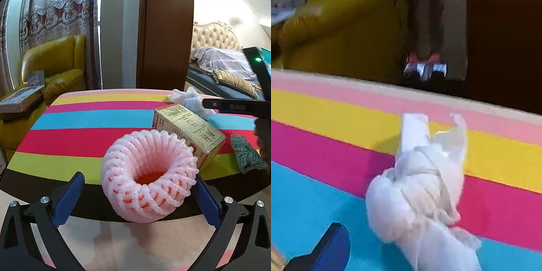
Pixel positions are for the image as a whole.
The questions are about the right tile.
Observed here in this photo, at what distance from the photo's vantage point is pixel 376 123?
0.806 ft

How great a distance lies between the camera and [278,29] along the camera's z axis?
99.7 centimetres

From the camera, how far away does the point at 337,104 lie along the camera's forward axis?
0.28m

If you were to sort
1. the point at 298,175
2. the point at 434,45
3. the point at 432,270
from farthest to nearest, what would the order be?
1. the point at 434,45
2. the point at 298,175
3. the point at 432,270

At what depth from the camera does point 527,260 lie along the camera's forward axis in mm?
139

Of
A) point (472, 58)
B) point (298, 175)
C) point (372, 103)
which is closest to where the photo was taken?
point (298, 175)

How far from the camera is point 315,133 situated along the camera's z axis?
24.9cm

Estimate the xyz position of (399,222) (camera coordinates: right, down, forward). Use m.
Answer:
(-0.004, 0.038, 0.129)

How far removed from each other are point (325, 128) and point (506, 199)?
16.1cm

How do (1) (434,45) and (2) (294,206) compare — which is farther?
(1) (434,45)

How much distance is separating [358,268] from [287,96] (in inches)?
8.64

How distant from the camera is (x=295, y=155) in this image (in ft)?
0.76

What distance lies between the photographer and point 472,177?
188 millimetres

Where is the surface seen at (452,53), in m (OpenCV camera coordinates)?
(0.224, -0.419, 1.470)

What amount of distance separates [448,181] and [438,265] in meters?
0.04

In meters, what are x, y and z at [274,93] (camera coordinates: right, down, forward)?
(-0.154, -0.049, 0.320)

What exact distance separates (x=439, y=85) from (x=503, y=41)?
3.617ft

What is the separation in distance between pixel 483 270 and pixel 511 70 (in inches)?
16.60

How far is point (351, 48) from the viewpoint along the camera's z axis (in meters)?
0.93

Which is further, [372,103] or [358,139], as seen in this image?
[372,103]

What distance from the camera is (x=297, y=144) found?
242mm

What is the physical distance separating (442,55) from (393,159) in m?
1.44

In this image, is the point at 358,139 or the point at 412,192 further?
the point at 358,139
